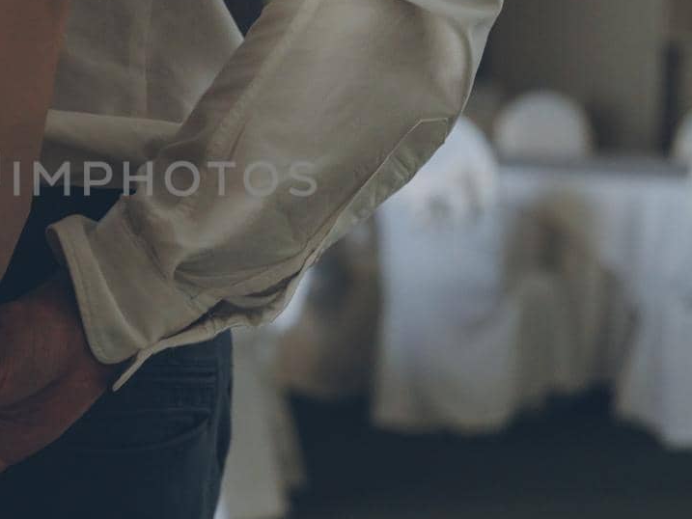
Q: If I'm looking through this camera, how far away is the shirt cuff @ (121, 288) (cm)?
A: 112.4
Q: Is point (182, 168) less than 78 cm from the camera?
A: No.
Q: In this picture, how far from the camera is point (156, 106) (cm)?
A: 122.4
